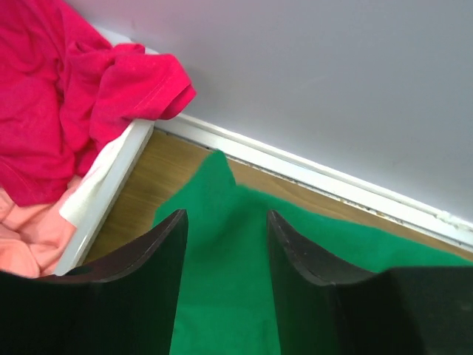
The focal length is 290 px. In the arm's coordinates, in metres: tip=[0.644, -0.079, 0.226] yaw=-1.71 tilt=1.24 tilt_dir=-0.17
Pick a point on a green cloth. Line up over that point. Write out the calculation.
Green cloth: pixel (225, 316)
Where the gripper would land: (217, 257)
Error right in the picture ≈ 0.011 m
Error up in the picture ≈ -0.061 m
Picture right, in the arm's axes = (cos(yaw), sin(yaw)) = (cos(-1.71), sin(-1.71)) = (-0.139, -0.990)
Picture up, in the arm's axes = (-sin(yaw), cos(yaw)) = (0.990, -0.139)
Move = error right × picture right + error up × picture up = 0.011 × (-0.139, -0.990) + (-0.061) × (0.990, -0.139) = (-0.062, -0.002) m
Target = tip + move = (0.644, -0.079) + (-0.062, -0.002) = (0.582, -0.081) m
Length of the move = √((-0.062)² + (-0.002)²) = 0.062 m
Lined up already (within 0.02 m)? 0.062 ≥ 0.02, so no
